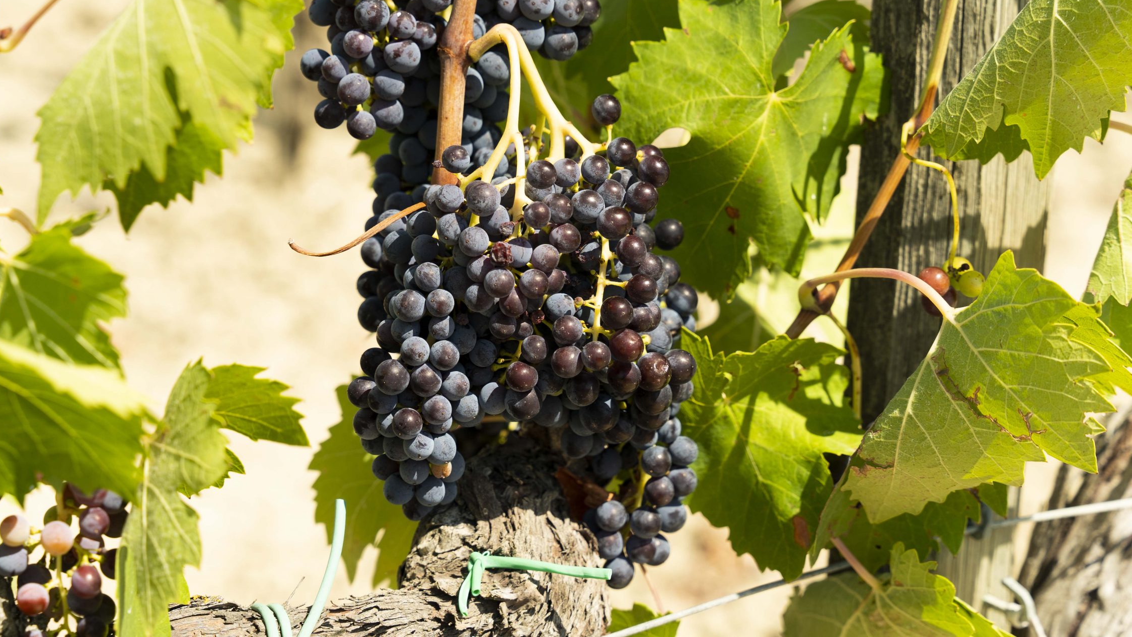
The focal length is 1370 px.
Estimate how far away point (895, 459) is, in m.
0.602
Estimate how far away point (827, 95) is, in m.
0.672
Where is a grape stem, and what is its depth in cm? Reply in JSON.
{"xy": [914, 122], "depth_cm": 65.1}
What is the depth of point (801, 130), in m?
0.670
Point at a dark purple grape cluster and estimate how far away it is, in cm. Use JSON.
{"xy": [534, 331], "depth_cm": 57.7}
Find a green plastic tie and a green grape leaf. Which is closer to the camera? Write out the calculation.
Green plastic tie: at (519, 566), depth ~ 59.8 cm
Green grape leaf: at (184, 59), depth ~ 48.5 cm
Depths: 48.5 < 59.8
Closer: green grape leaf
